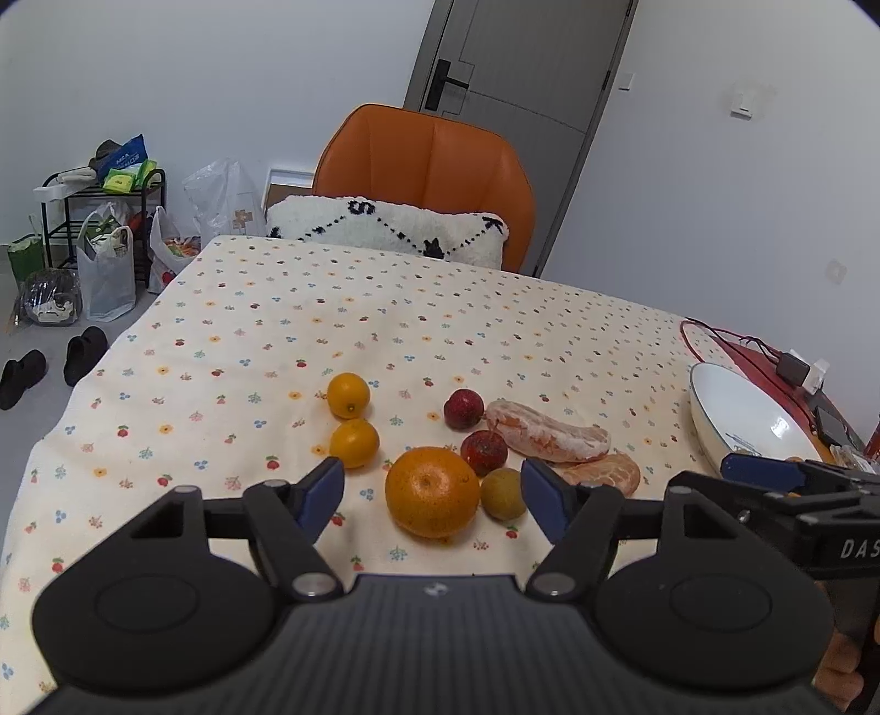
**Question:** How wide does the hand have to open to take the bigger orange @ (432, 490)?
**Answer:** 1.7 inches

**Question:** For this image, determine the depth of the bigger orange @ (432, 490).
**Answer:** 6.7 inches

**Question:** What's the distance from my viewpoint to the small orange @ (346, 390)?
**Answer:** 8.7 inches

